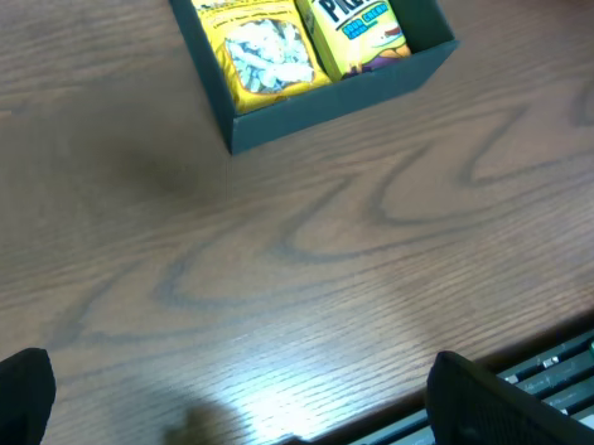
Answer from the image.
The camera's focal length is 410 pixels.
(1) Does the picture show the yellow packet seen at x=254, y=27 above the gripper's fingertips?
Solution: yes
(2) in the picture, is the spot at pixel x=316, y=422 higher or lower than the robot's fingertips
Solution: lower
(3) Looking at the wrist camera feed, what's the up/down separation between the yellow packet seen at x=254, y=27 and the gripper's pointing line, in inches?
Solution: up 2.9 in
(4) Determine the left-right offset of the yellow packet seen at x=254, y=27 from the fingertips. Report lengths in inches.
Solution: right 0.6 in
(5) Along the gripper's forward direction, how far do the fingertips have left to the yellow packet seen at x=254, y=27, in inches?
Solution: roughly 13.6 in
